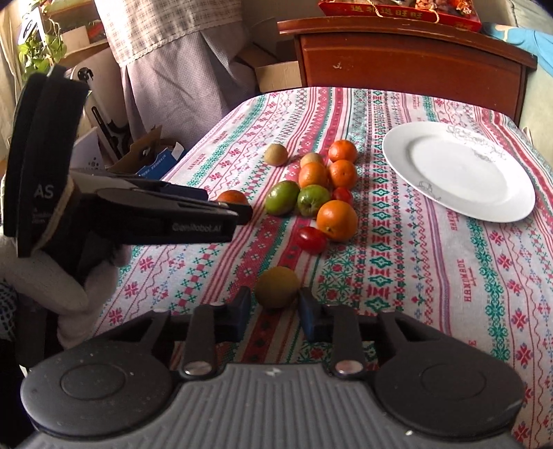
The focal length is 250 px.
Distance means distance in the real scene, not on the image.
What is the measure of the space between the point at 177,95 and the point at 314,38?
0.363 metres

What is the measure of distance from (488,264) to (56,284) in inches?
11.33

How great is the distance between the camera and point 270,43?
2.332ft

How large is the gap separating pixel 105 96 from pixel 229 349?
0.806 metres

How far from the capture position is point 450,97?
0.337 m

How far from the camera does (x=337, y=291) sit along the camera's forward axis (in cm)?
16.9

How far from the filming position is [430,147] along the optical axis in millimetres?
272

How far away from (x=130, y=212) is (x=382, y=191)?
0.720 ft

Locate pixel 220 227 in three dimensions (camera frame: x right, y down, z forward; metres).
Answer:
(-0.031, -0.003, 0.152)

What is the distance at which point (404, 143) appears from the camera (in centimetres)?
27.7

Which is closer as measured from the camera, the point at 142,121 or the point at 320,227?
the point at 320,227

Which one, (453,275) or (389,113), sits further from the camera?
(389,113)

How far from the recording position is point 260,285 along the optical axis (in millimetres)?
141

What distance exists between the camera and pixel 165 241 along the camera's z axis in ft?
0.414

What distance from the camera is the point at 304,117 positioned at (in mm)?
393

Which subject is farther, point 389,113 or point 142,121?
point 142,121

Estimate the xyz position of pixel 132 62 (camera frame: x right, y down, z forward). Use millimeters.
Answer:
(-357, -432, 475)

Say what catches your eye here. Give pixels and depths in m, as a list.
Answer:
- brown-green kiwi (277, 287): 0.139 m
